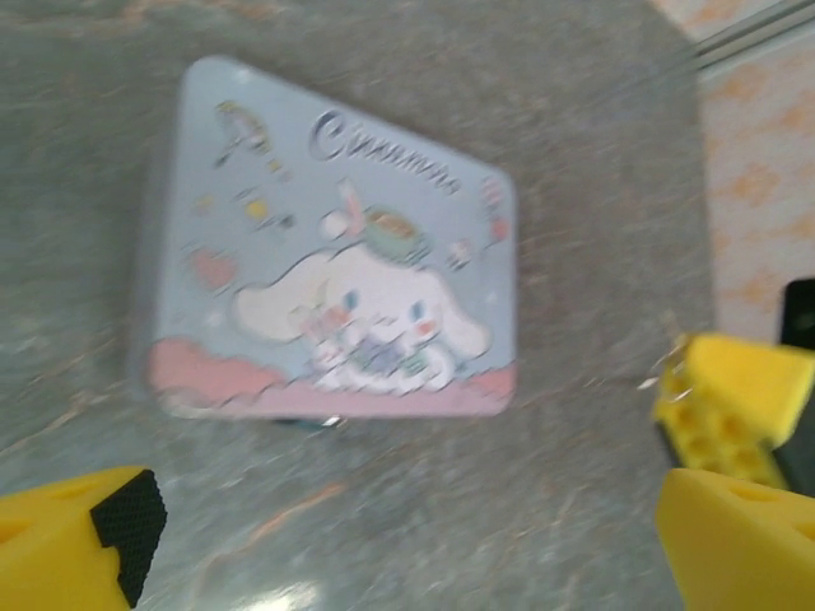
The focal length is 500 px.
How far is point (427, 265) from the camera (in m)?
0.231
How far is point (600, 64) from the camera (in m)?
0.500
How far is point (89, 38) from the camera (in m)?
0.223
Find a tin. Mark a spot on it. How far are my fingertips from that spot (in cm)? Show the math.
Where the fingertips would meet: pixel (407, 492), depth ≈ 9.4 cm
Tin: pixel (345, 243), depth ≈ 20.6 cm
Ahead = object depth − fingertip depth = 20.6 − 9.4 = 11.2 cm
Right of the fingertips ≈ -2.4 cm
Down from the fingertips ≈ -6.1 cm
Straight-line distance = √(ahead² + right² + down²) = √(11.2² + (-2.4)² + (-6.1)²) = 13.0 cm
